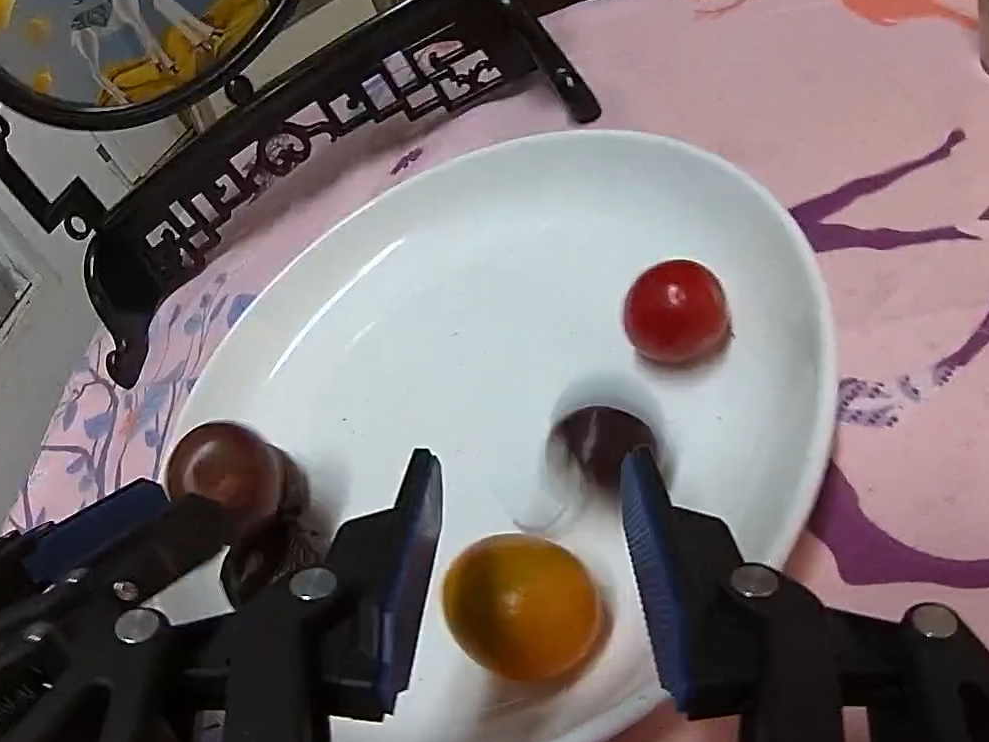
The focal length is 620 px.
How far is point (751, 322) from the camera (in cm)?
17.9
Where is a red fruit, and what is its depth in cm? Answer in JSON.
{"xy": [675, 310], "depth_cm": 17.3}
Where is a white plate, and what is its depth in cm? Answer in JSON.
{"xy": [442, 323], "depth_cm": 25.3}
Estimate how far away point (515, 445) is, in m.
0.197
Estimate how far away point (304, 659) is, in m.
0.062
